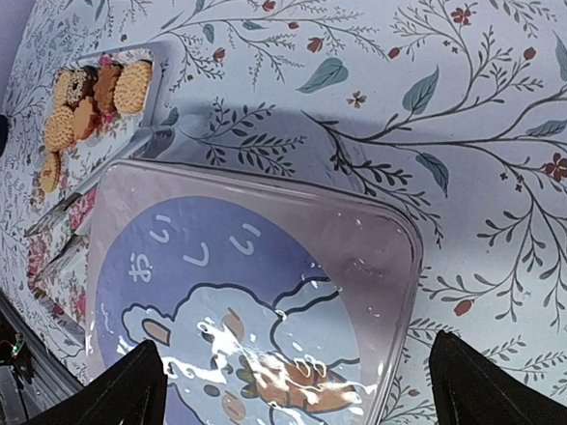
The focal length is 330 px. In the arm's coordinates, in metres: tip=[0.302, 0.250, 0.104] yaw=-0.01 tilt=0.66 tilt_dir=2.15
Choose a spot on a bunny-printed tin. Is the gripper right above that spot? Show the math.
Bunny-printed tin: at (269, 287)
Going straight down, the gripper lands at: (333, 326)
Error right in the image ≈ -0.027 m
Error up in the image ≈ 0.016 m
Image right, in the arm's axes = (cos(yaw), sin(yaw)) = (cos(-0.01), sin(-0.01)) = (1.000, -0.010)
Image up, in the arm's axes = (-sin(yaw), cos(yaw)) = (0.010, 1.000)
Move = error right × image right + error up × image up = -0.027 × (1.000, -0.010) + 0.016 × (0.010, 1.000) = (-0.027, 0.016) m
Target = tip + move = (0.302, 0.250) + (-0.027, 0.016) = (0.275, 0.266) m
Length of the move = √((-0.027)² + 0.016²) = 0.031 m
Lined up (within 0.02 m)? 0.031 ≥ 0.02, so no
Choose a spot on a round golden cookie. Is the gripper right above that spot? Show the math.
Round golden cookie: at (51, 169)
Going straight down, the gripper lands at: (333, 326)
Error right in the image ≈ -0.340 m
Error up in the image ≈ 0.105 m
Image right, in the arm's axes = (cos(yaw), sin(yaw)) = (cos(-0.01), sin(-0.01)) = (1.000, -0.010)
Image up, in the arm's axes = (-sin(yaw), cos(yaw)) = (0.010, 1.000)
Move = error right × image right + error up × image up = -0.340 × (1.000, -0.010) + 0.105 × (0.010, 1.000) = (-0.339, 0.108) m
Target = tip + move = (0.302, 0.250) + (-0.339, 0.108) = (-0.037, 0.358) m
Length of the move = √((-0.339)² + 0.108²) = 0.356 m
Lined up (within 0.02 m)? 0.356 ≥ 0.02, so no
